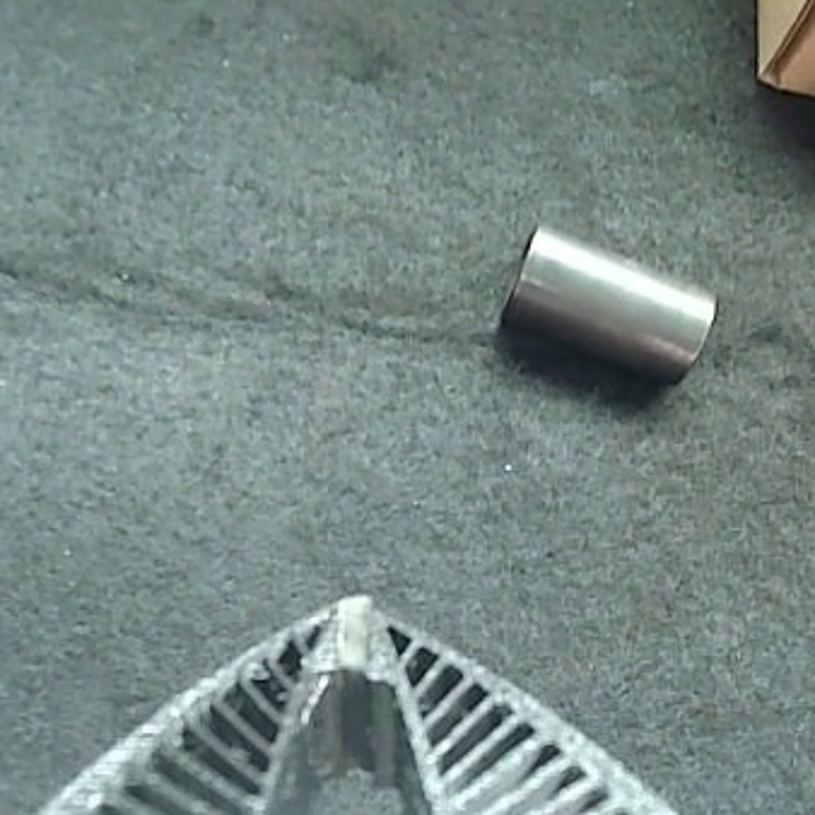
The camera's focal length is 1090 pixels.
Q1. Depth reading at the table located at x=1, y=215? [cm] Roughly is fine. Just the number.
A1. 18

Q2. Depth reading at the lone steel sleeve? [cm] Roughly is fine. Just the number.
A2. 18

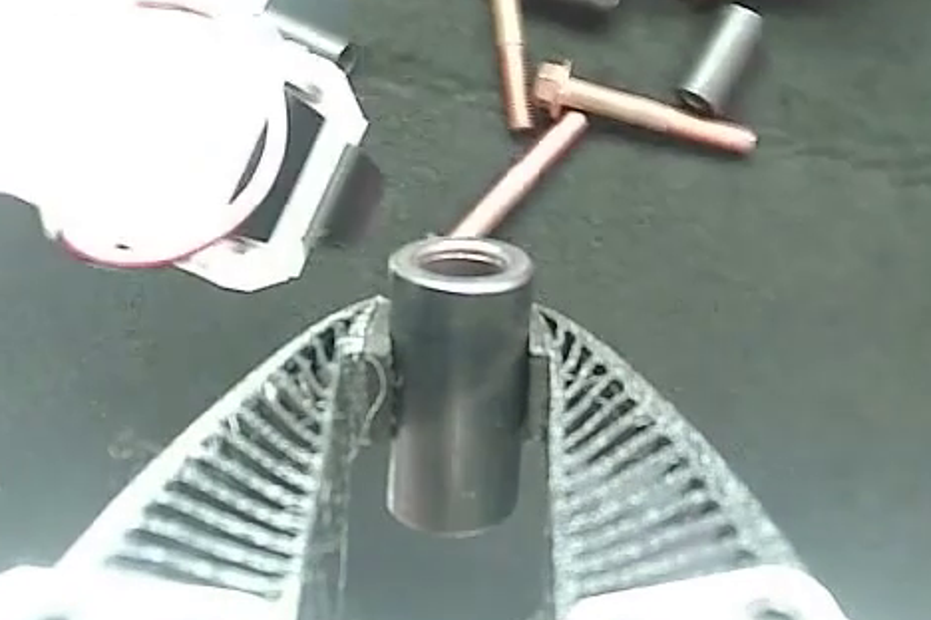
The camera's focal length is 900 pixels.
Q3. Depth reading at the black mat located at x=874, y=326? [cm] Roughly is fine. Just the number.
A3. 29

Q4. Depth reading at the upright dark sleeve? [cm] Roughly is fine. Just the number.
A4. 12

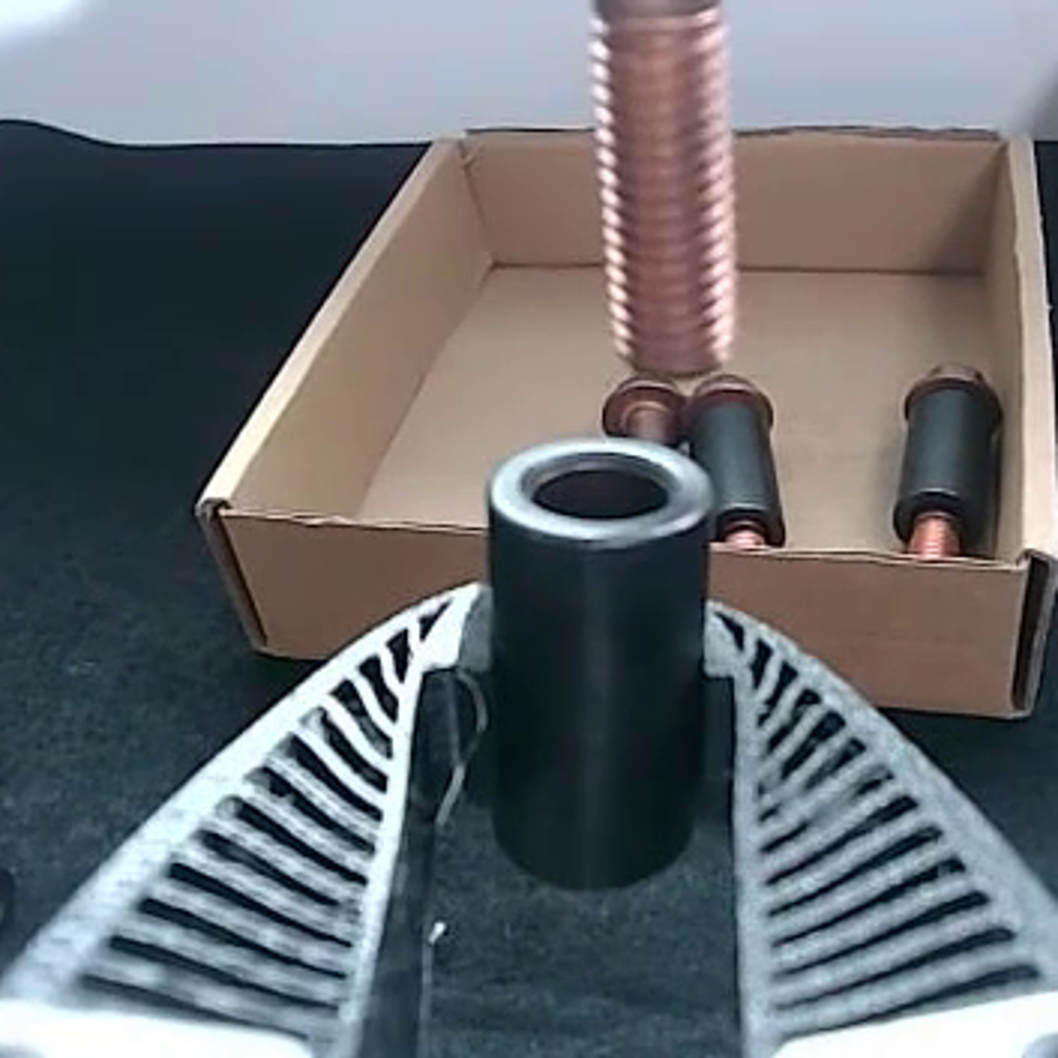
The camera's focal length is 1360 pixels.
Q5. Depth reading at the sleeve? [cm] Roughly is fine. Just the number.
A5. 12

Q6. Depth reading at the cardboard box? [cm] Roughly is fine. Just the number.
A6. 24

